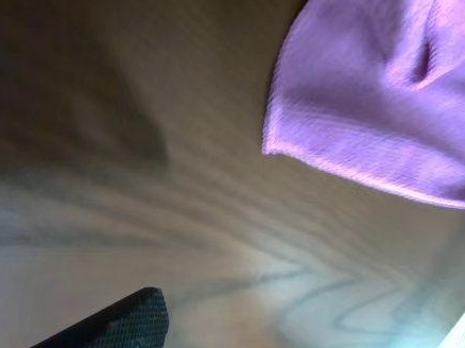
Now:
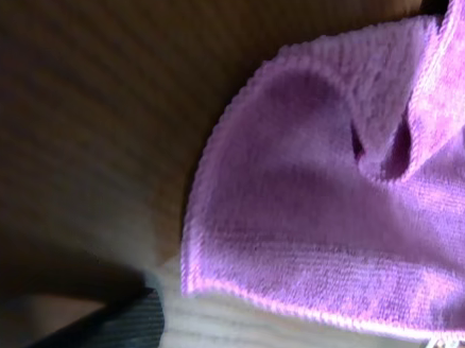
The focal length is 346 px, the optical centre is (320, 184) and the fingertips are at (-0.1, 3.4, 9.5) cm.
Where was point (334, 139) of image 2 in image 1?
[369, 52]
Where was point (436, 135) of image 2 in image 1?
[456, 49]
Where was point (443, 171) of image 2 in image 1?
[457, 86]
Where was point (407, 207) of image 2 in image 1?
[425, 111]
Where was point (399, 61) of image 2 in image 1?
out of view
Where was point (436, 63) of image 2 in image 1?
out of view
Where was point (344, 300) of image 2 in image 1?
[373, 167]
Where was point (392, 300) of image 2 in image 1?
[407, 171]
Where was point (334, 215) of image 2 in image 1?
[367, 107]
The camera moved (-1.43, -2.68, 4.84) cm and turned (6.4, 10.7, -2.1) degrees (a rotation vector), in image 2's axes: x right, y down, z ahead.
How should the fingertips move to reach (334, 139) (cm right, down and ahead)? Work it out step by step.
Same point in image 1: (369, 52)
Lens distortion: small
Corrected for the turn = (369, 52) rotated by (-6.4, -10.7, 2.1) degrees = (307, 96)
Shift in y = 96 − 139 = -43 px
Pixels from centre = 96 − 184 = -88 px
Depth = (focal length × move down − pixels from centre × move ahead) / shift = (346 × (-2.68) − (-88) × 4.84) / (-43) = (-927.28 − (-425.92)) / (-43) = -501.36 / (-43) = 11.7 cm
Right of the camera = (x − centre x) × depth / focal length = (334 − 320) × 11.7 / 346 = 0.5 cm
Down from the camera = (y − centre y) × depth / focal length = (139 − 184) × 11.7 / 346 = -1.5 cm
Offset = (right, down, depth) − fingertips = (0.5, -1.5, 11.7) − (-0.1, 3.4, 9.5) = (0.6, -4.9, 2.2) cm
Is that point where the fingertips would close? no
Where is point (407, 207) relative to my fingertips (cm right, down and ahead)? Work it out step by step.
Same point in image 1: (425, 111)
Lens distortion: small
Corrected for the turn = (425, 111) rotated by (-6.4, -10.7, 2.1) degrees = (358, 155)
Shift in y = 155 − 207 = -52 px
Pixels from centre = 155 − 184 = -29 px
Depth = (focal length × move down − pixels from centre × move ahead) / shift = (346 × (-2.68) − (-29) × 4.84) / (-52) = (-927.28 − (-140.36)) / (-52) = -786.92 / (-52) = 15.1 cm
Right of the camera = (x − centre x) × depth / focal length = (407 − 320) × 15.1 / 346 = 3.8 cm
Down from the camera = (y − centre y) × depth / focal length = (207 − 184) × 15.1 / 346 = 1.0 cm
Offset = (right, down, depth) − fingertips = (3.8, 1.0, 15.1) − (-0.1, 3.4, 9.5) = (3.9, -2.4, 5.6) cm
Is that point where the fingertips would close? no
